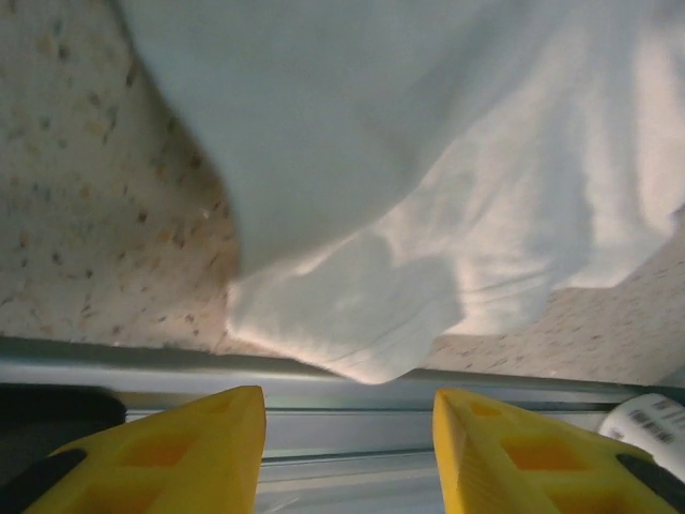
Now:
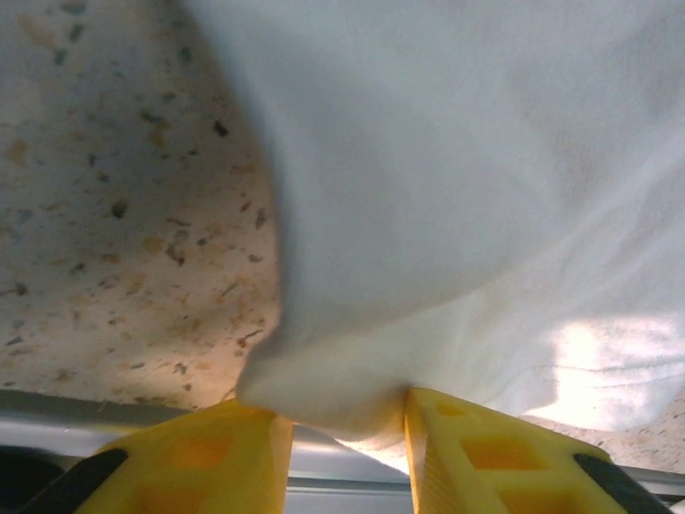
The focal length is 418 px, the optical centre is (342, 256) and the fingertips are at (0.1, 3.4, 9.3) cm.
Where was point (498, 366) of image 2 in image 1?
[407, 298]
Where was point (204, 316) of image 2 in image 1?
[200, 280]
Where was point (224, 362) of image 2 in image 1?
[216, 312]
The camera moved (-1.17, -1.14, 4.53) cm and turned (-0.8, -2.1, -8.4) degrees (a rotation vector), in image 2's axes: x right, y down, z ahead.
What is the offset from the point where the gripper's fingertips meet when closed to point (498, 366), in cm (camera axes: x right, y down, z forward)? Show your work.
Same point in image 1: (407, 298)
Lens distortion: small
With the camera's turn undone = (407, 298) rotated by (0.8, 2.1, 8.4) degrees = (416, 303)
Shift in x = 416 - 498 = -82 px
Pixels from centre = 416 - 342 = 74 px
Depth = (focal length * move right - pixels from centre * move ahead) / shift = (418 * (-1.17) - 74 * 4.53) / (-82) = (-489.06 - 335.22) / (-82) = -824.28 / (-82) = 10.1 cm
Right of the camera = (x - centre x) * depth / focal length = (498 - 342) * 10.1 / 418 = 3.8 cm
Down from the camera = (y - centre y) * depth / focal length = (366 - 256) * 10.1 / 418 = 2.7 cm
Offset = (right, down, depth) - fingertips = (3.8, 2.7, 10.1) - (0.1, 3.4, 9.3) = (3.7, -0.7, 0.8) cm
Is that point where the fingertips would close? maybe
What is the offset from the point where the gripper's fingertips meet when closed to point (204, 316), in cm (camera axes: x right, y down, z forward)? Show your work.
Same point in image 1: (200, 280)
Lens distortion: small
With the camera's turn undone = (200, 280) rotated by (0.8, 2.1, 8.4) degrees = (215, 254)
Shift in y = 254 - 316 = -62 px
Pixels from centre = 254 - 256 = -2 px
Depth = (focal length * move down - pixels from centre * move ahead) / shift = (418 * (-1.14) - (-2) * 4.53) / (-62) = (-476.52 - (-9.06)) / (-62) = -467.46 / (-62) = 7.5 cm
Right of the camera = (x - centre x) * depth / focal length = (204 - 342) * 7.5 / 418 = -2.5 cm
Down from the camera = (y - centre y) * depth / focal length = (316 - 256) * 7.5 / 418 = 1.1 cm
Offset = (right, down, depth) - fingertips = (-2.5, 1.1, 7.5) - (0.1, 3.4, 9.3) = (-2.6, -2.3, -1.8) cm
Is that point where the fingertips would close? no
